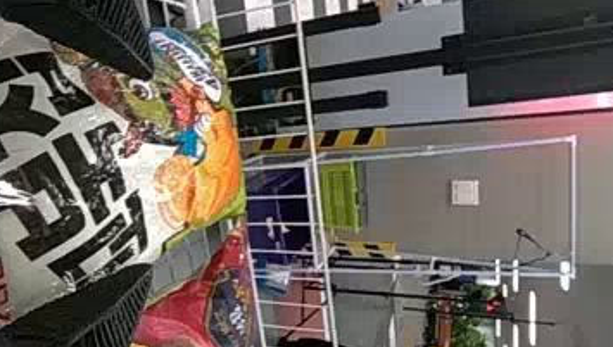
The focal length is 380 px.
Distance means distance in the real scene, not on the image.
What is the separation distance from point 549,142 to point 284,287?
62.68 inches

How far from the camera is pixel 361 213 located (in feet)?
5.877

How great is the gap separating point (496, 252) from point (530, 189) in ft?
1.149

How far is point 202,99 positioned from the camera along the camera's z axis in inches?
9.12

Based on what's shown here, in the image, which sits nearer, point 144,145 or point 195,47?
point 144,145

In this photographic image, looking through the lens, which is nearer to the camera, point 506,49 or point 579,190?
point 506,49

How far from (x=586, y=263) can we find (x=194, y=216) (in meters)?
2.058

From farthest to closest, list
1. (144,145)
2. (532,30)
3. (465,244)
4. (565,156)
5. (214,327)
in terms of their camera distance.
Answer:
(465,244) > (565,156) > (532,30) > (214,327) > (144,145)

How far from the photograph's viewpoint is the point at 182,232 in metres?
0.224

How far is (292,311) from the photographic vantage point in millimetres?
2671

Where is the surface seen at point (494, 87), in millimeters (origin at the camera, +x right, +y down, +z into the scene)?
(570, -262, 1134)

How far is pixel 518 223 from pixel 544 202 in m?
0.147

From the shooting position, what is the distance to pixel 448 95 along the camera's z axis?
1853 millimetres

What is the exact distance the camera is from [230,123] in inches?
10.45

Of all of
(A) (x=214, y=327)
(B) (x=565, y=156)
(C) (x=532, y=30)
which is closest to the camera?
(A) (x=214, y=327)

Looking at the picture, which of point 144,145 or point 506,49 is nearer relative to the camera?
point 144,145

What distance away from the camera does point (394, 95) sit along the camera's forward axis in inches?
76.40

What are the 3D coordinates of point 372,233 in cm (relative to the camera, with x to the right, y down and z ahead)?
(36.2, 33.4, 208.1)

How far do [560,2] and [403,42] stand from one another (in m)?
0.921

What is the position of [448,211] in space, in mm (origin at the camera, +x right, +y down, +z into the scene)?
(714, 192, 1898)

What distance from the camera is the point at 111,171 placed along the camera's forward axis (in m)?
0.168

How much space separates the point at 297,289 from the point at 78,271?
2.704 metres

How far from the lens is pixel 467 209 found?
186.4 centimetres
